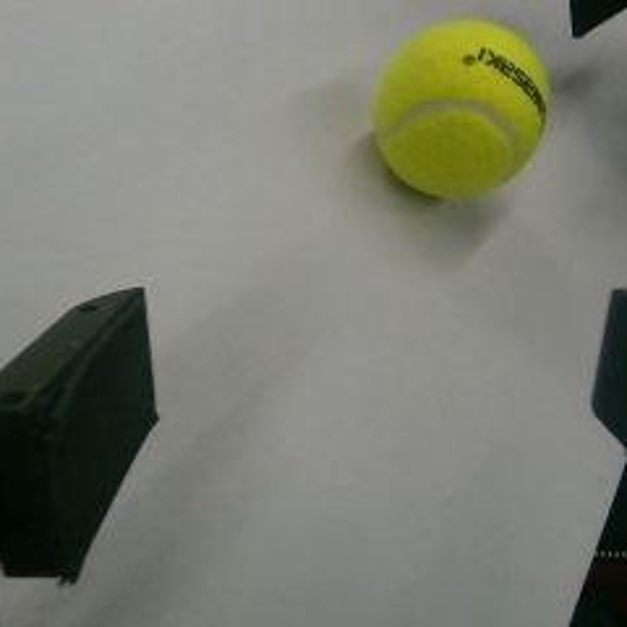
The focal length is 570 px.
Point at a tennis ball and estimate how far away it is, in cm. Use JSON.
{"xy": [463, 90], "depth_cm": 19.3}
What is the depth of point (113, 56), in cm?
21.9
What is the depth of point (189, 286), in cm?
18.3
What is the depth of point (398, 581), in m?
0.163
